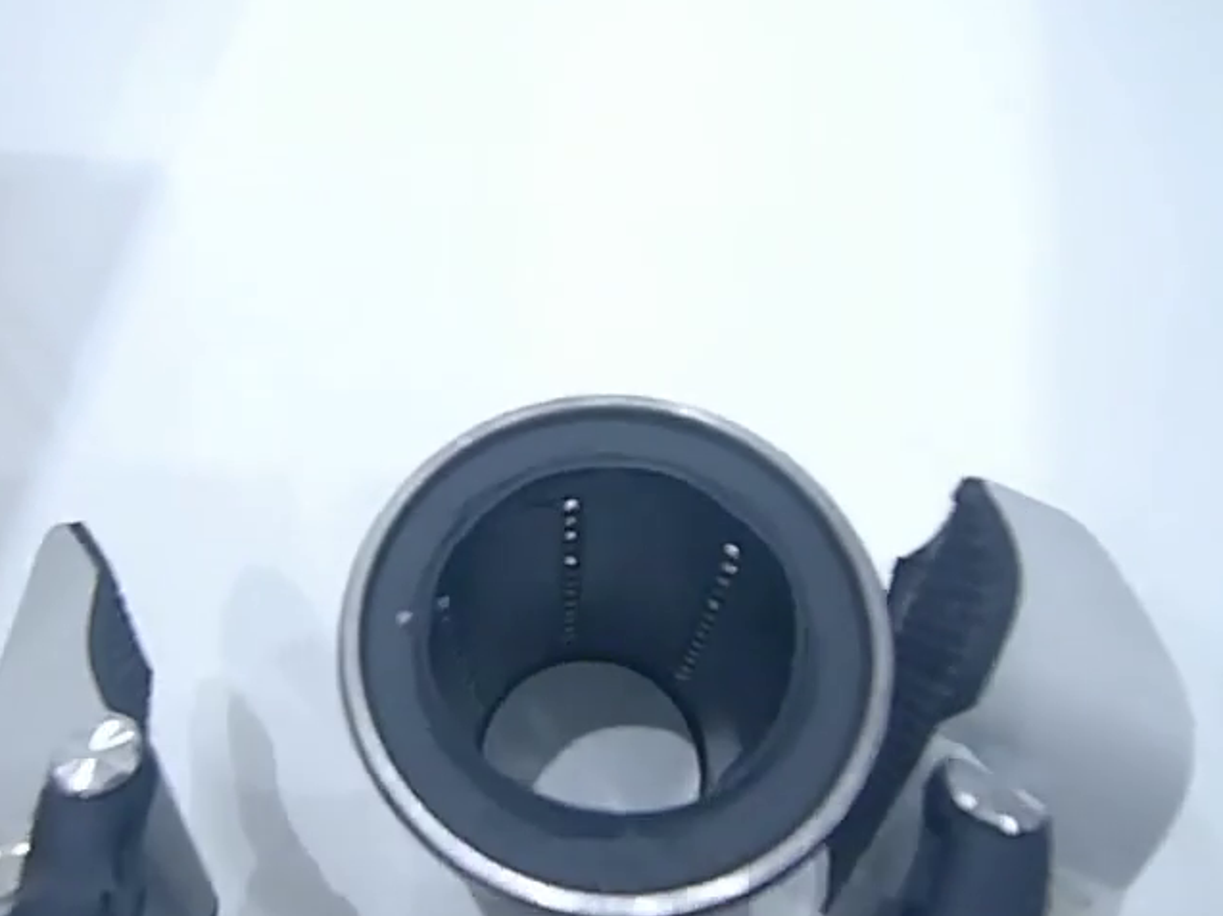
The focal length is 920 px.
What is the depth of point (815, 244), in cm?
18.5
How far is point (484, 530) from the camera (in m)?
0.096
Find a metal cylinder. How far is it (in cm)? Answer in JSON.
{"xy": [615, 646], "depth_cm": 13.8}
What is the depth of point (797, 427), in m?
0.167
